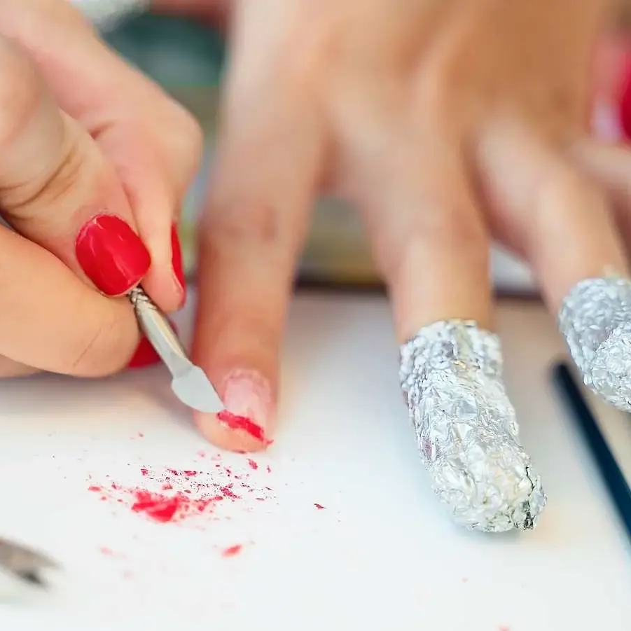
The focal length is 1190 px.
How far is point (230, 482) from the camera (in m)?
0.201
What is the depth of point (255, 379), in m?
0.218
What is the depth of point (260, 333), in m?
0.227
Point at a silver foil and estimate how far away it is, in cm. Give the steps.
Location: (469, 427)
Edges: (431, 324), (505, 530)
Span in pixels = √((505 − 431)² + (530 − 324)²) = 219 px
Actual span ≈ 3.7 cm
Depth = focal length × actual span / span in pixels = 1190 × 3.7 / 219 = 20.1 cm
